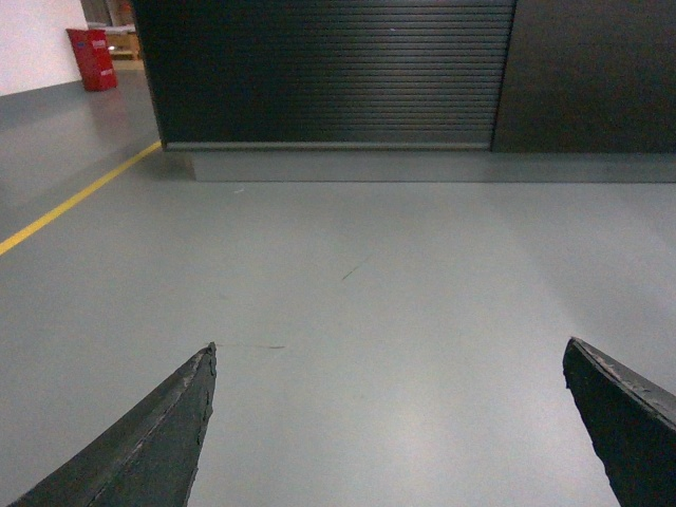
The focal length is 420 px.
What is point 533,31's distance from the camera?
145.0cm

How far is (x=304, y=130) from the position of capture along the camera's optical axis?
64.84 inches

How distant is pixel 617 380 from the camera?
0.09m

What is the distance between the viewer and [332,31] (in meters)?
1.47

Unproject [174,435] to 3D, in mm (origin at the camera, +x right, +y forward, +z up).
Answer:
(-32, 79, -32)

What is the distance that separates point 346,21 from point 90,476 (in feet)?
5.39

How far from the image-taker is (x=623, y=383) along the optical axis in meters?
0.09

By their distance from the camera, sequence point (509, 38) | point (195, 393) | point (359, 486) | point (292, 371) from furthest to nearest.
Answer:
1. point (509, 38)
2. point (292, 371)
3. point (359, 486)
4. point (195, 393)

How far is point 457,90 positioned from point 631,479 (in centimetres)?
166.5

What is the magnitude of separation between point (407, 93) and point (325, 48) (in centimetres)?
33.5

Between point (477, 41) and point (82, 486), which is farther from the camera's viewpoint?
point (477, 41)

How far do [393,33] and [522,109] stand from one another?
555 millimetres

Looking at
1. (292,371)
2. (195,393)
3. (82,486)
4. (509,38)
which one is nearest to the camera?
(82,486)

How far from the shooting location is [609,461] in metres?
0.08

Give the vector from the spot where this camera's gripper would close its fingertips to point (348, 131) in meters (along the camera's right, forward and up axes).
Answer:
(-0.003, 1.543, 0.532)

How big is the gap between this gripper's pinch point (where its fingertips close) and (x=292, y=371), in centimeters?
81.6

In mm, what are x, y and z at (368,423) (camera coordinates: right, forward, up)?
(39, 774, -294)

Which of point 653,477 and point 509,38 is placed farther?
point 509,38

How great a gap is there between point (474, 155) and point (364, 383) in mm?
1218

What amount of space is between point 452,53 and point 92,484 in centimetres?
168.3

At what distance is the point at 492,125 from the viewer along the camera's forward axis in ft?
5.31

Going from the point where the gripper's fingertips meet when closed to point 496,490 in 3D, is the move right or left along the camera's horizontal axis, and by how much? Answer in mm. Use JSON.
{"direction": "right", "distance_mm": 228}

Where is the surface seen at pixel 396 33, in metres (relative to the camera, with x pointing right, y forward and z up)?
(0.174, 1.472, 0.801)

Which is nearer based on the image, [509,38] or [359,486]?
[359,486]

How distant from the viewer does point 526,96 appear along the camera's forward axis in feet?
5.11

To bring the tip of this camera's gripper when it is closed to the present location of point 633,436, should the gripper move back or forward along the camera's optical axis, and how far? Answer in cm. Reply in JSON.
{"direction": "back", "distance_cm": 2.5}

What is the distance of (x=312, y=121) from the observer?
5.348 ft
